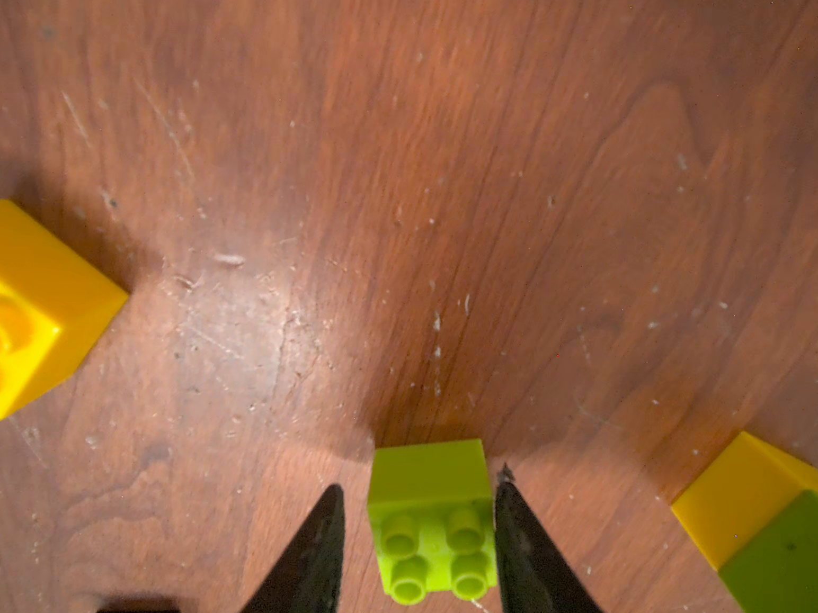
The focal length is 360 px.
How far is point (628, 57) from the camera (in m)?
0.071
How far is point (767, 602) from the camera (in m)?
0.084
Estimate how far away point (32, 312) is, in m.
0.069
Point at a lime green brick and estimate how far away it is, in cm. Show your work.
Location: (433, 520)
Edges: (372, 530), (493, 518)
Apparent span = √((493 - 372)² + (530 - 518)²) = 122 px
Actual span ≈ 3.0 cm
Distance from the camera = focal length · actual span / apparent span = 360 · 3.0 / 122 = 8.9 cm
